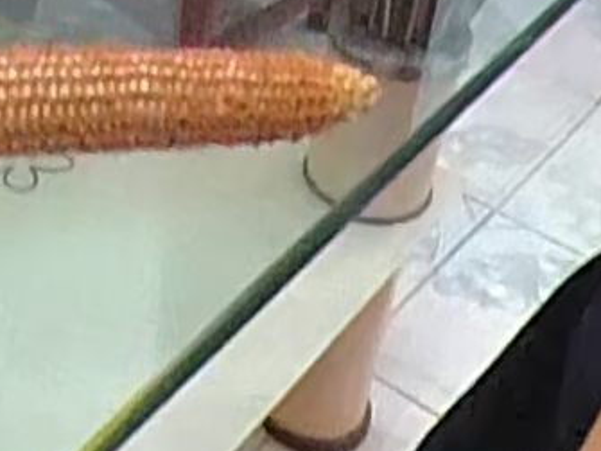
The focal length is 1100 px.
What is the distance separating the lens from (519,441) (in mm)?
539

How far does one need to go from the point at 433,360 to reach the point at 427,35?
419 millimetres

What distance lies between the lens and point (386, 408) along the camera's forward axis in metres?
0.98

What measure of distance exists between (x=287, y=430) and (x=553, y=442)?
0.39m

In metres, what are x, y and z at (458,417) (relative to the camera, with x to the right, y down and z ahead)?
(0.076, 0.093, 0.540)

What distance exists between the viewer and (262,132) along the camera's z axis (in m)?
0.43

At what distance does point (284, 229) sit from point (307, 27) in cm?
78.6

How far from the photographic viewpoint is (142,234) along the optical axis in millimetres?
685

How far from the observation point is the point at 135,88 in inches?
15.83

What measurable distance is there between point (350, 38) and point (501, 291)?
50.1 centimetres

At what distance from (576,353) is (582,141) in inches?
36.71

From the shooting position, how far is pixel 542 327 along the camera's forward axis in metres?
0.48

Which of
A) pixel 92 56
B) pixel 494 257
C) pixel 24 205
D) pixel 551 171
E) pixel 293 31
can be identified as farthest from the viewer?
pixel 293 31

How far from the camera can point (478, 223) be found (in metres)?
1.19

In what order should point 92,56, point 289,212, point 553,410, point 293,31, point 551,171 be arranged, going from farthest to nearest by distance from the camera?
point 293,31, point 551,171, point 289,212, point 553,410, point 92,56

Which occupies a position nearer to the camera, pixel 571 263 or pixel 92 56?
pixel 92 56

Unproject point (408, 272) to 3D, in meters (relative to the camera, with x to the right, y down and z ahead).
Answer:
(0.107, 0.046, 1.108)

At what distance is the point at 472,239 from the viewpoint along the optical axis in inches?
46.09

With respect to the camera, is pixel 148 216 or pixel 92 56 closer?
pixel 92 56

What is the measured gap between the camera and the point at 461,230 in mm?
1181

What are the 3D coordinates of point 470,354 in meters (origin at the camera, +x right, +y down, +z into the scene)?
(0.159, 0.121, 1.043)

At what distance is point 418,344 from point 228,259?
0.35 m
